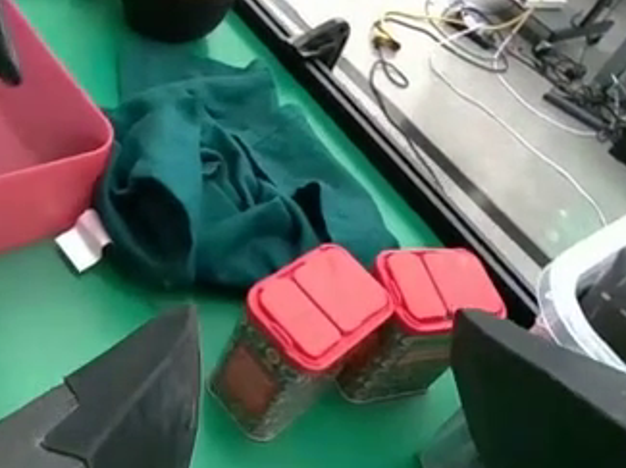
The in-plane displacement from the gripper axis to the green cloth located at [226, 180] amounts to 4.0 centimeters to the left and 5.5 centimeters down.
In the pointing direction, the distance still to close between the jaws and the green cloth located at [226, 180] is 27.2 centimeters.
